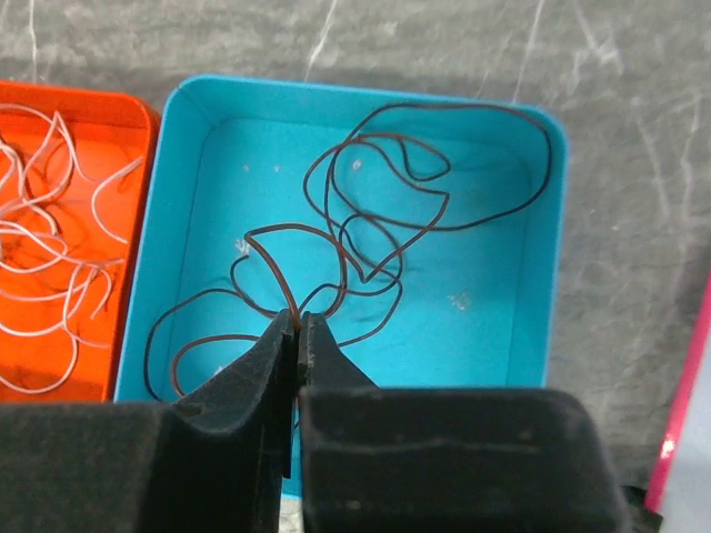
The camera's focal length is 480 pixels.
fingertip-to-turquoise bin at (530, 289) distance: 13.4 cm.
